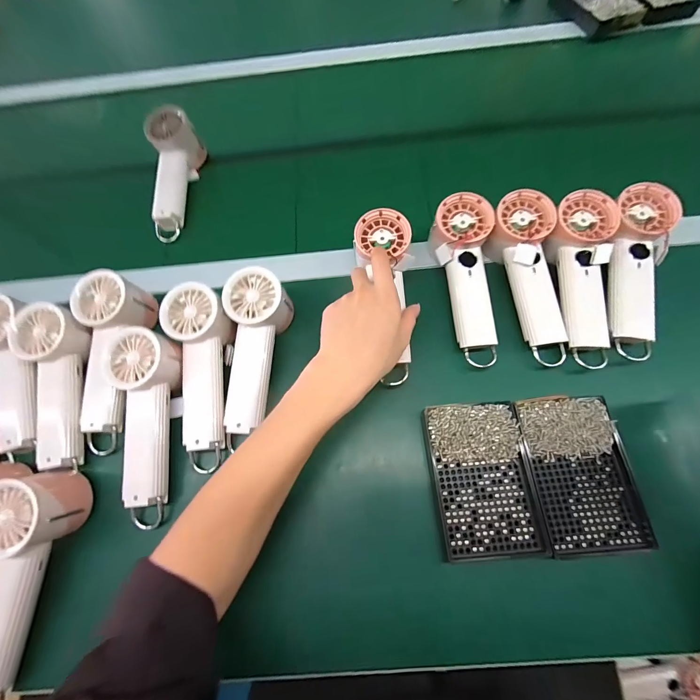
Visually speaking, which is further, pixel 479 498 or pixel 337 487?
pixel 337 487

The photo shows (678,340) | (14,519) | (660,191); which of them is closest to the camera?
(14,519)

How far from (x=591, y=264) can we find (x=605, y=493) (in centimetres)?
23.3

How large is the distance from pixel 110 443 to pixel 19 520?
91 mm

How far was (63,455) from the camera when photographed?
0.340m

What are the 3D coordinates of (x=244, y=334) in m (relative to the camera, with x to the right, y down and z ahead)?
(-0.114, -0.017, 0.362)

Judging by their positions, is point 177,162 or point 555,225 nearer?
point 555,225

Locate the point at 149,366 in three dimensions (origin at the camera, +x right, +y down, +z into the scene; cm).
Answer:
(-20.4, 1.7, 34.1)

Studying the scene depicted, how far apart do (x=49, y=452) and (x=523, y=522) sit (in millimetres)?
467

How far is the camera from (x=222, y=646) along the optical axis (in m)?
0.287

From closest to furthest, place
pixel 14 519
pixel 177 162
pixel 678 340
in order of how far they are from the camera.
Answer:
1. pixel 14 519
2. pixel 177 162
3. pixel 678 340

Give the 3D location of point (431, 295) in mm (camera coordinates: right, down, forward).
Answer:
(95, -63, 386)

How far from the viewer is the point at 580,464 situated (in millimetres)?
318

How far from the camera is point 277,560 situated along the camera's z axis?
35.1 centimetres

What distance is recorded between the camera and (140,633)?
19.8cm

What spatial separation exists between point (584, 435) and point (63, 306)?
548 millimetres

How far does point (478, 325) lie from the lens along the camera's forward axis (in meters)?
0.365

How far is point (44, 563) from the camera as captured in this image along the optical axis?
303 millimetres

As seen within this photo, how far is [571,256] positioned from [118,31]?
6.259 ft

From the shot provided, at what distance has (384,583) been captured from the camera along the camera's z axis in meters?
0.388

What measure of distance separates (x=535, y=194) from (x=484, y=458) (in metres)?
0.297

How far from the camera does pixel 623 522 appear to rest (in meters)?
0.299

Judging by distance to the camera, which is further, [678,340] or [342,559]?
[678,340]
